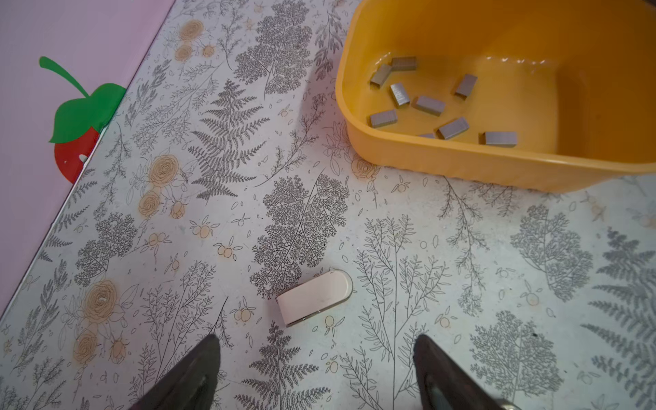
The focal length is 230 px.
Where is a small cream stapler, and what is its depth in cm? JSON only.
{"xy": [315, 296], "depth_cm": 17.8}
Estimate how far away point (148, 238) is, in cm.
25.6
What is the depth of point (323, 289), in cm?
17.7
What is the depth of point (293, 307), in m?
0.18
